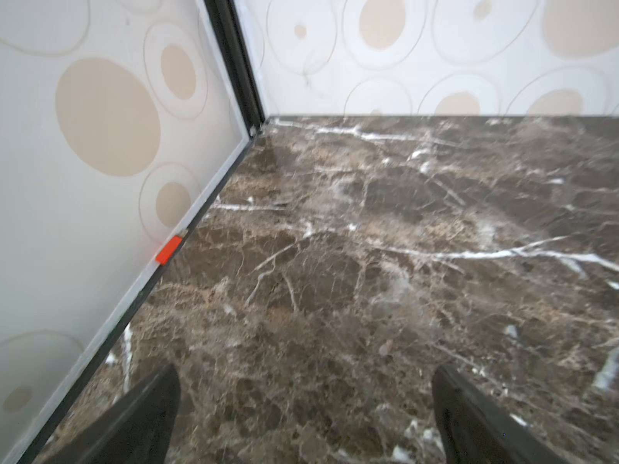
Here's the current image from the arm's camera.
lens-to-spot at (217, 230) distance: 0.281 meters
the spot at (74, 205) distance to camera: 0.236 meters
the spot at (39, 277) depth: 0.216 meters
